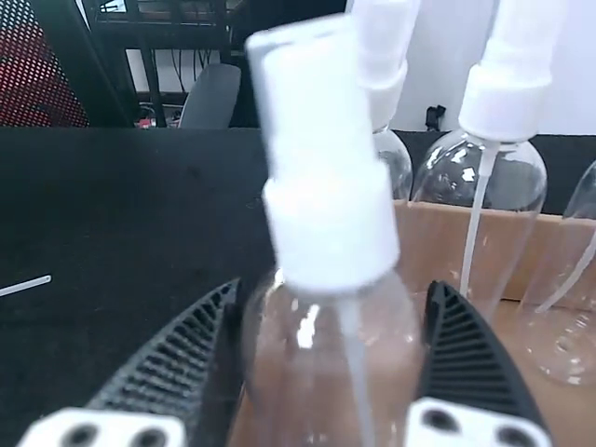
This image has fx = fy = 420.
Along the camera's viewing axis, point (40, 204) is 26 cm out.
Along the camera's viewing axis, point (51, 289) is 21 cm out.
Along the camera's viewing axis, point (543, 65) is 12 cm out.
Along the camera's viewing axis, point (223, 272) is 22 cm out.
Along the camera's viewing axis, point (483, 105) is 12 cm out.
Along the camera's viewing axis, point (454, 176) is 14 cm out.
